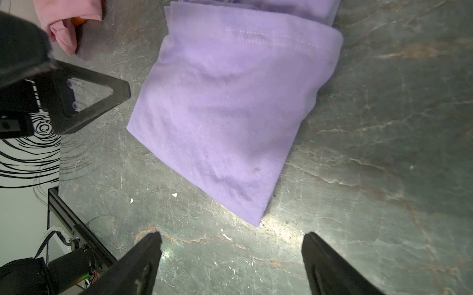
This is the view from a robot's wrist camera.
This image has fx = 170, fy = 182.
Q: How far should the hand move laterally to line up with the purple fabric @ (225,101)?
A: Left 7 millimetres
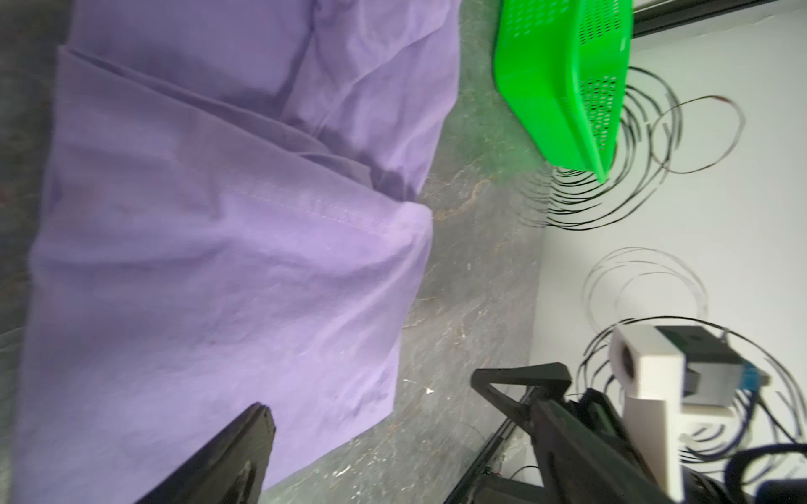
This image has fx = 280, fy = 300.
Q: How far should the hand move laterally to line up with the purple fabric @ (231,250)?
A: Left 77 millimetres
